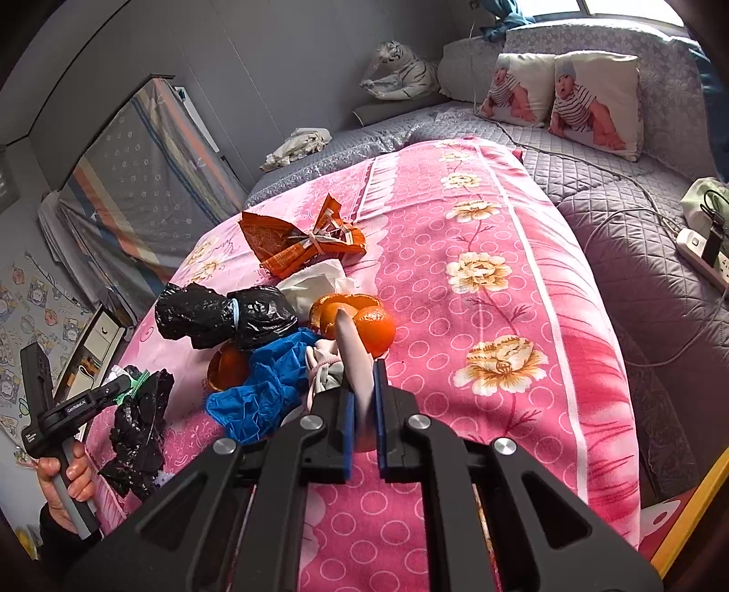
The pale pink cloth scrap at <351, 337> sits 0.109 m from the camera.
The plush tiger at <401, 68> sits 1.544 m from the camera.
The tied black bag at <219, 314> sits 0.194 m from the camera.
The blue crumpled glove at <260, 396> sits 0.172 m from the camera.
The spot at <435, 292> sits 0.206 m from the camera.
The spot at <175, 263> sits 1.916 m from the camera.
